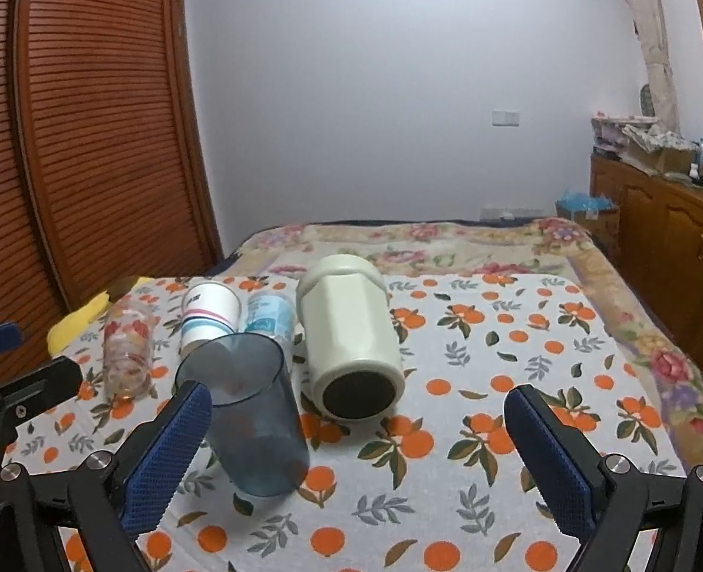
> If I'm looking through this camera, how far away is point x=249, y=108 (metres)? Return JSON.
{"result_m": 2.127}
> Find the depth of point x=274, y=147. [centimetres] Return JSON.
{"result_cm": 223.1}
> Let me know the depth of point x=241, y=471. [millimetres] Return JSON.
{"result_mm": 201}
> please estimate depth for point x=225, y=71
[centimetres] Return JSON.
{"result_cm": 201.7}
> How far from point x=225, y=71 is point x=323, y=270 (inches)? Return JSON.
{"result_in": 92.5}
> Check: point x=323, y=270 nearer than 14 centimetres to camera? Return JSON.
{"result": false}
